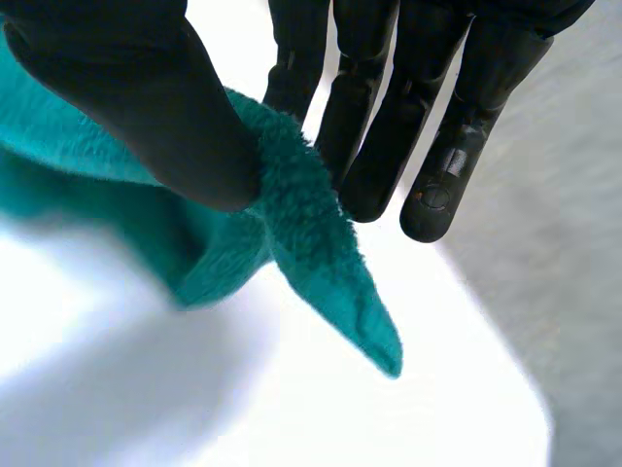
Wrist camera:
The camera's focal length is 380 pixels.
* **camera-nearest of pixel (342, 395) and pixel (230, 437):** pixel (230, 437)
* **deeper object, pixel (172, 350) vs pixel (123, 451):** pixel (172, 350)
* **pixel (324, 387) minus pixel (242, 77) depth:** -23 centimetres
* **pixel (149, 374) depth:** 25 centimetres
